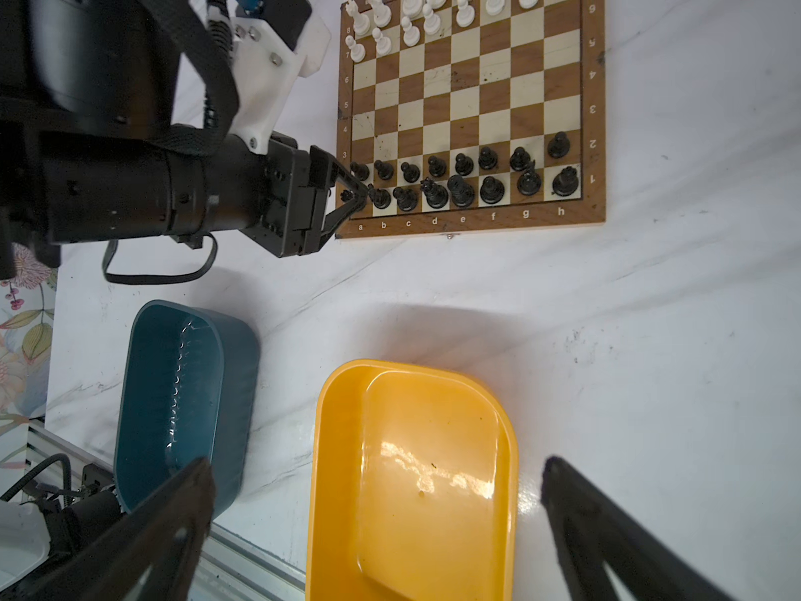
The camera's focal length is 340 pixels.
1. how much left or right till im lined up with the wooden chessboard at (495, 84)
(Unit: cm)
right: 10.8 centimeters
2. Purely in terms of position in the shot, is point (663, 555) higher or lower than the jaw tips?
lower
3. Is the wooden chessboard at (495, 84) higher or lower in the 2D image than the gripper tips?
higher
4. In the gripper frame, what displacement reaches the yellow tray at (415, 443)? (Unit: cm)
right: 4.1 centimeters, down: 18.2 centimeters, forward: 15.9 centimeters
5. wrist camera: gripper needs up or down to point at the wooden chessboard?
up
